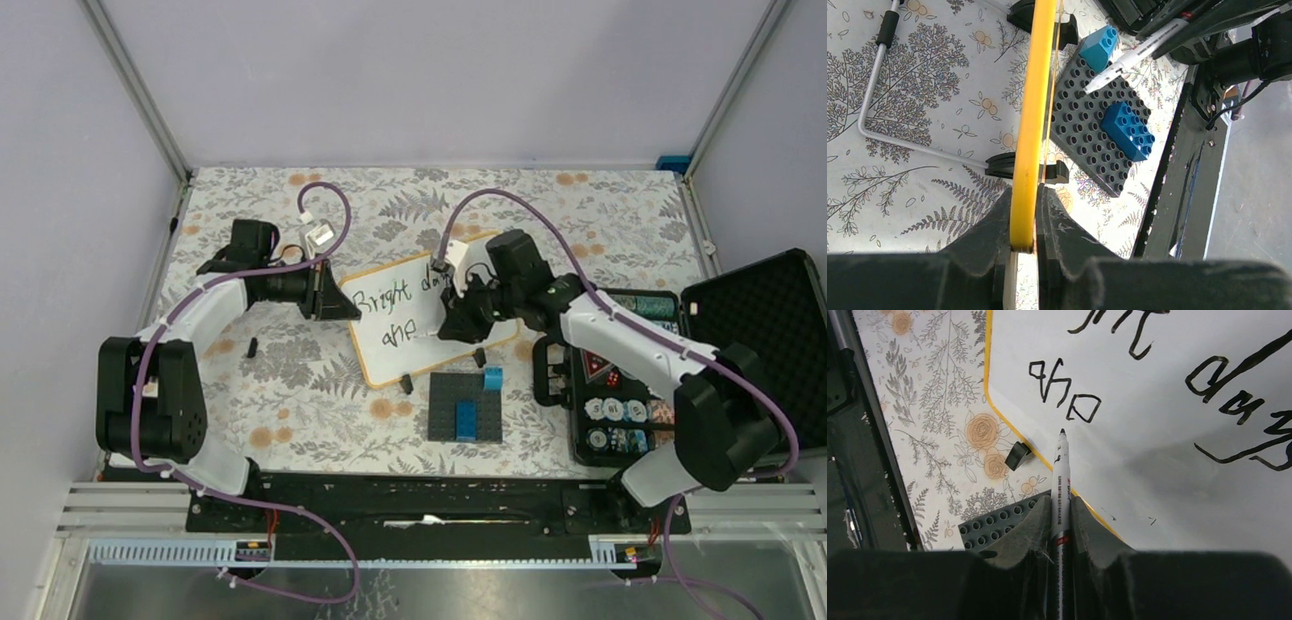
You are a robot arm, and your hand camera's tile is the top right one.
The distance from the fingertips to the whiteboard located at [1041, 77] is 2.5 inches.
